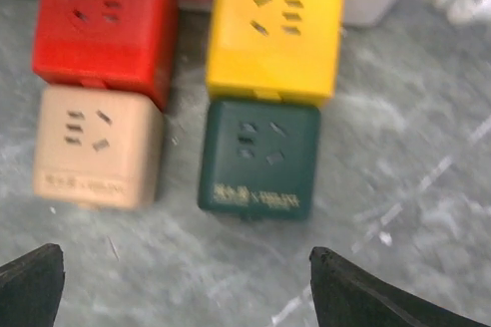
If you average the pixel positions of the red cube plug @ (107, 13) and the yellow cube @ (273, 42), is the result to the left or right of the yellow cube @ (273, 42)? left
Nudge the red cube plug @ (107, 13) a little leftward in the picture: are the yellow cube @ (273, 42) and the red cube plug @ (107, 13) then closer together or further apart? further apart
